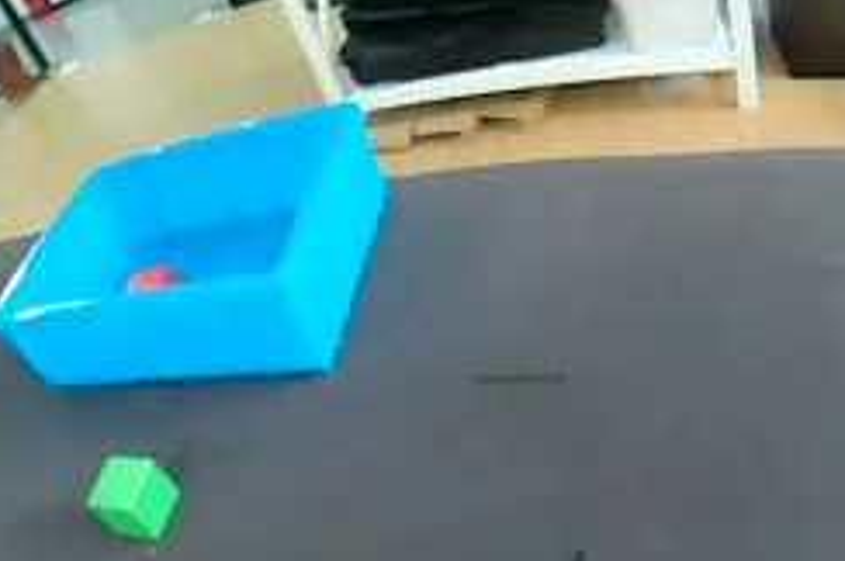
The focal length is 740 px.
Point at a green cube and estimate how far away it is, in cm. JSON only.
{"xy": [133, 496], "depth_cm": 35.1}
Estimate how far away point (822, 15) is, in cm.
135.9
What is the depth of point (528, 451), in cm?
31.7
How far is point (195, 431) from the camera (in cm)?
40.7
